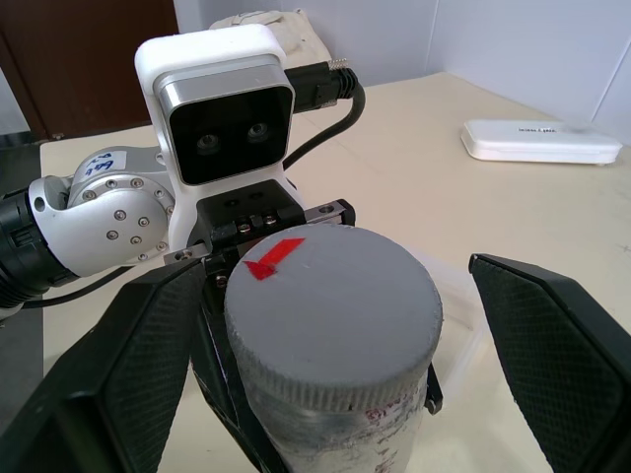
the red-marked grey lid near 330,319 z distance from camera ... 8 cm.
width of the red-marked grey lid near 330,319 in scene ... 5 cm.
